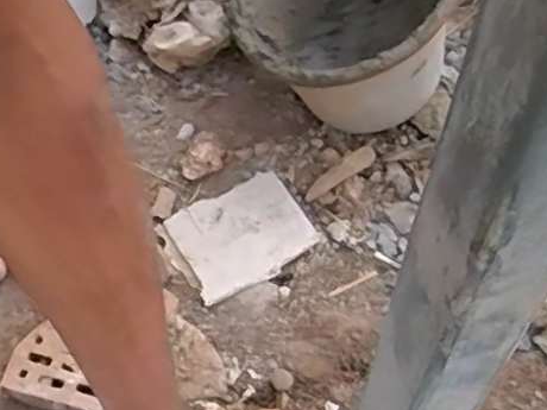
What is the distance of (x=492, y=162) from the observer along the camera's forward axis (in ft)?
0.426

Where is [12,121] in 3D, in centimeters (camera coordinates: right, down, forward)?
(-11.4, -3.6, 29.2)

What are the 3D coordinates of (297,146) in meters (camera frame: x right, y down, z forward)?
(0.029, -0.070, 0.836)

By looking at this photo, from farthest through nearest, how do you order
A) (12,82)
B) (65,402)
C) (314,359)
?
(314,359)
(65,402)
(12,82)

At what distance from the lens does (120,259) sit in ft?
1.095

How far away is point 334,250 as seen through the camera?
2.510ft

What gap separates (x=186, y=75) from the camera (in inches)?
35.25

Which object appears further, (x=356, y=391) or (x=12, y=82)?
(x=356, y=391)

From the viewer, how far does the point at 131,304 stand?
0.349 m

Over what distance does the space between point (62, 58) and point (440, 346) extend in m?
0.201

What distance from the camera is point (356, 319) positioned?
71.7 cm

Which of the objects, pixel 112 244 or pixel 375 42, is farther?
pixel 375 42

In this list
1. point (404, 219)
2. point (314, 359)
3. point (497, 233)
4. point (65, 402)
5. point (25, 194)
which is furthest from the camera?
point (404, 219)

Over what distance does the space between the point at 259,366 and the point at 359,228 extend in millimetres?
196

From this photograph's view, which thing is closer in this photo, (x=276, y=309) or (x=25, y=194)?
(x=25, y=194)

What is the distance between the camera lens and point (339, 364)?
69.4cm

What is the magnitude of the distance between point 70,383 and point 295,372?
22.7cm

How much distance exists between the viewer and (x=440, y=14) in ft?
2.181

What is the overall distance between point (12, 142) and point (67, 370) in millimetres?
408

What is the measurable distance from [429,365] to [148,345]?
0.227 metres

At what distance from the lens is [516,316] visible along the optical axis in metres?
0.151

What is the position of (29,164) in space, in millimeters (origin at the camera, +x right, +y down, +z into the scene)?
(-111, -18, 303)

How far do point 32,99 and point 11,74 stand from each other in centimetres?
1.3
